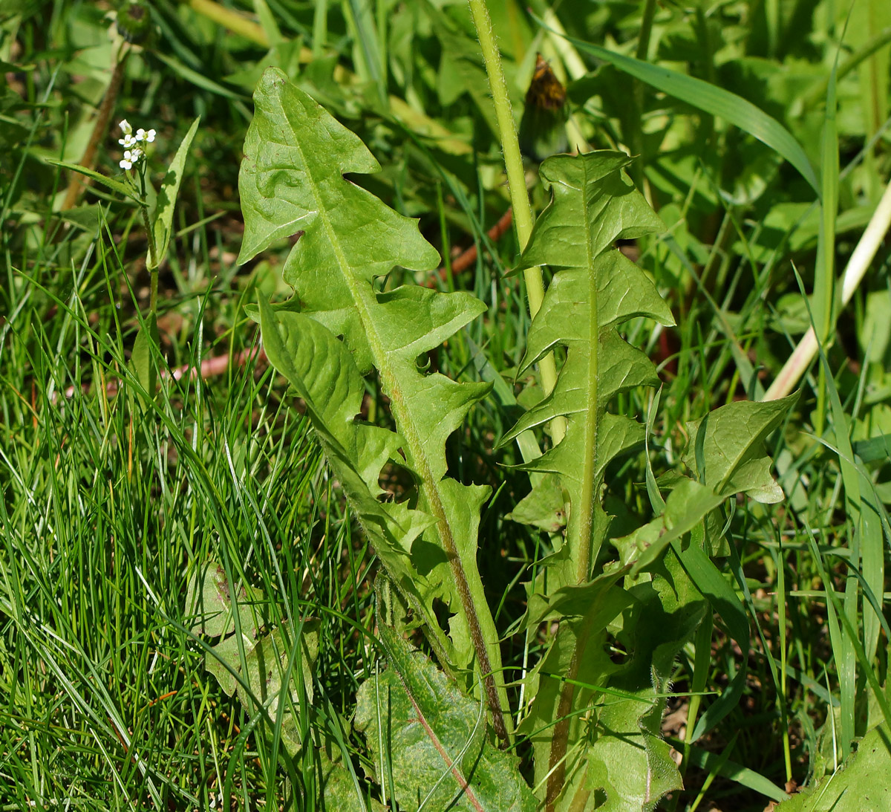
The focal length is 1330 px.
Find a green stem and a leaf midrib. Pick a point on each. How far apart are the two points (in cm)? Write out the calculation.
Green stem: pixel (151, 261), depth ~ 35.8 cm
Leaf midrib: pixel (410, 451), depth ~ 33.6 cm
Gap across the image ~ 8.7 cm
Depth gap = 35.8 - 33.6 = 2.2 cm
Distance = sqrt(gap across the image**2 + depth gap**2) = sqrt(8.7**2 + 2.2**2) = 9.0 cm
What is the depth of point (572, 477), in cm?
33.5
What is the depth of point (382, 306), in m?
0.338
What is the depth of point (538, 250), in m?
0.317
